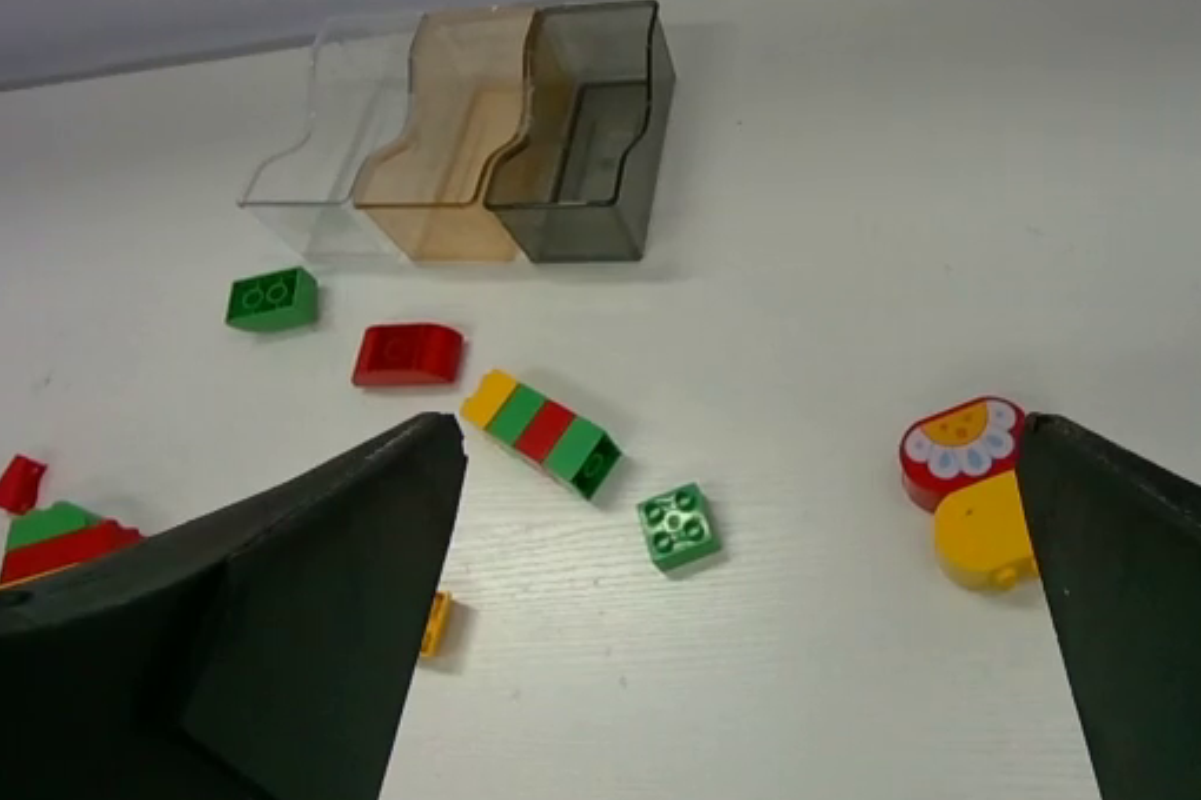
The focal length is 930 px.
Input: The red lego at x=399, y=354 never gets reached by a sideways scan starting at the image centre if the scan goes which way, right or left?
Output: Right.
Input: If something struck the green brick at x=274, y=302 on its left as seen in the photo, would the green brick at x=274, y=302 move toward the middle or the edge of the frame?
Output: The middle.
